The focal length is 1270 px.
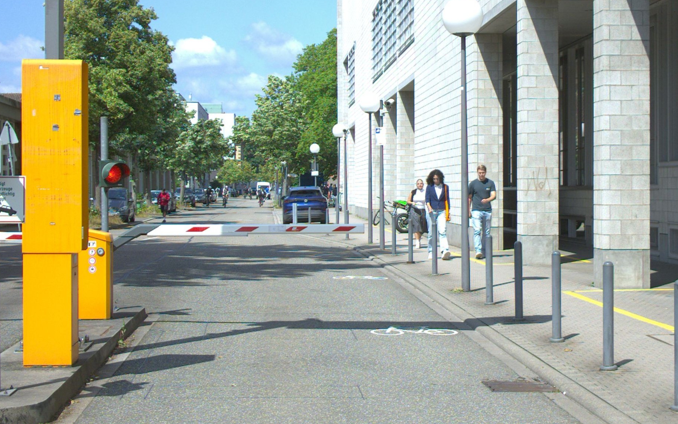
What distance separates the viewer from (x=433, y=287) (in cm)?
1825

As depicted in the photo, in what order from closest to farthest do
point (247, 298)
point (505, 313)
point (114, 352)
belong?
point (114, 352) → point (505, 313) → point (247, 298)

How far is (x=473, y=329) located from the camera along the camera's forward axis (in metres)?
13.4

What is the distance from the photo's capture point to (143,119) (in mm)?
53575

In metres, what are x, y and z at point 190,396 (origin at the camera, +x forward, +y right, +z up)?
(9.05, -1.06, -1.31)

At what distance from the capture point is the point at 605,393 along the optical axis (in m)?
9.18

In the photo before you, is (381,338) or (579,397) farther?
(381,338)

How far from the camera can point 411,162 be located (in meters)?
43.9

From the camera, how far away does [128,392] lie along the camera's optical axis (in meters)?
9.09

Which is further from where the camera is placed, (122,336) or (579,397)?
(122,336)

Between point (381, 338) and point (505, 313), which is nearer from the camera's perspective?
point (381, 338)

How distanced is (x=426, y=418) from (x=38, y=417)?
247 centimetres

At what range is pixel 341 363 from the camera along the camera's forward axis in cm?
1083

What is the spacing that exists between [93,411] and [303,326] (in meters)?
5.34

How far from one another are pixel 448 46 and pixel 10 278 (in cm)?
1656

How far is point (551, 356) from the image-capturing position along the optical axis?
434 inches

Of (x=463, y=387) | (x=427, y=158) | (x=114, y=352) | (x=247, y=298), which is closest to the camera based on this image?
(x=463, y=387)

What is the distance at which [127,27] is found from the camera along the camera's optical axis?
5202cm

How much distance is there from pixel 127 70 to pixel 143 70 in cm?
311

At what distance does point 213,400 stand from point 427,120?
98.8 feet

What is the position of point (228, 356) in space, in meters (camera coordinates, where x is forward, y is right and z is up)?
(11.12, -0.97, -1.25)

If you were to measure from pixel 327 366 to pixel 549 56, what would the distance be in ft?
41.8

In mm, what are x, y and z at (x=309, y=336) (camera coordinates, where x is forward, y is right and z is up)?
(12672, -300, -1229)
